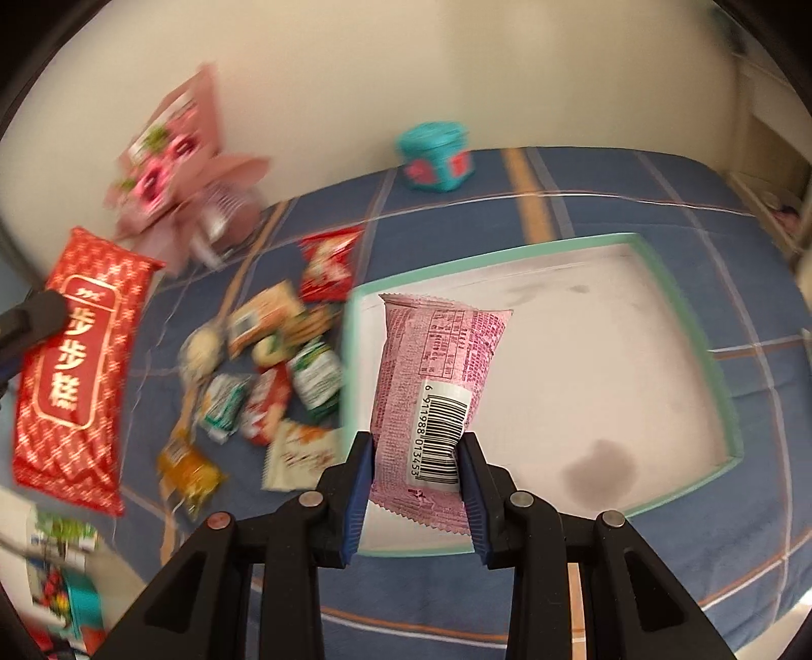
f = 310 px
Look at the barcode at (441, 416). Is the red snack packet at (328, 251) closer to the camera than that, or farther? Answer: farther
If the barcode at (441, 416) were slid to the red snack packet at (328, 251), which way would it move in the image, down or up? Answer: up
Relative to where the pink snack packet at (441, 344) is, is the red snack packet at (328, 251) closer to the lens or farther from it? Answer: farther
